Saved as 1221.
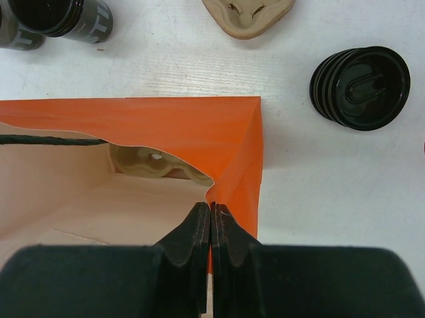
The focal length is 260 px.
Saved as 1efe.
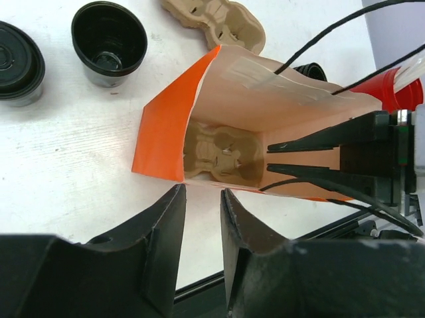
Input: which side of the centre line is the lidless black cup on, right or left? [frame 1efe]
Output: left
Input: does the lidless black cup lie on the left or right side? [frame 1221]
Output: left
